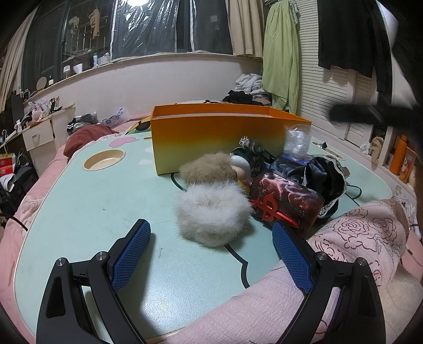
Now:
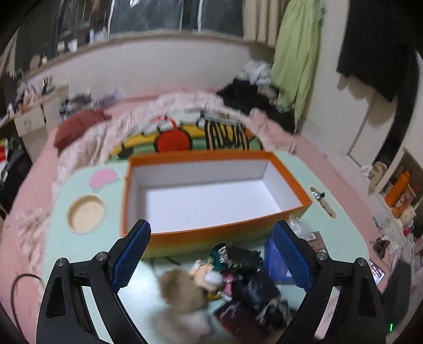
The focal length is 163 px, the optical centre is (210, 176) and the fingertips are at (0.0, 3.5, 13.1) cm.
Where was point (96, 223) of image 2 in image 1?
[115, 162]
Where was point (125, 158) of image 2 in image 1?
[143, 130]
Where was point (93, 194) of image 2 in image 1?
[113, 149]
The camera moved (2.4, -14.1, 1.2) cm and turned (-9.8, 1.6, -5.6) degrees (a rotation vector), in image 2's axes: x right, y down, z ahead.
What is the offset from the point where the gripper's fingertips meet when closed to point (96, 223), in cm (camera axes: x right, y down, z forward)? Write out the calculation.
Match in image 1: (115, 162)
Lens distortion: too large to triangulate
Depth by eye ≈ 19.2 cm
Right of the camera ≈ -16.9 cm
Down from the camera ≈ 7.0 cm
From the fingertips = (right, down, depth) − fingertips = (-16.9, 7.0, 19.2) − (0.0, 3.5, 13.1) = (-16.9, 3.5, 6.1) cm
Between the fingers? no
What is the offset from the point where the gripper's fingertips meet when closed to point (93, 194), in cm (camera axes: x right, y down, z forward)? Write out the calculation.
Match in image 1: (113, 149)
Lens distortion: too large to triangulate
Depth by eye ≈ 22.7 cm
Right of the camera ≈ -20.0 cm
Down from the camera ≈ 3.1 cm
From the fingertips = (right, down, depth) − fingertips = (-20.0, 3.1, 22.7) − (0.0, 3.5, 13.1) = (-20.0, -0.4, 9.6) cm
Between the fingers? no
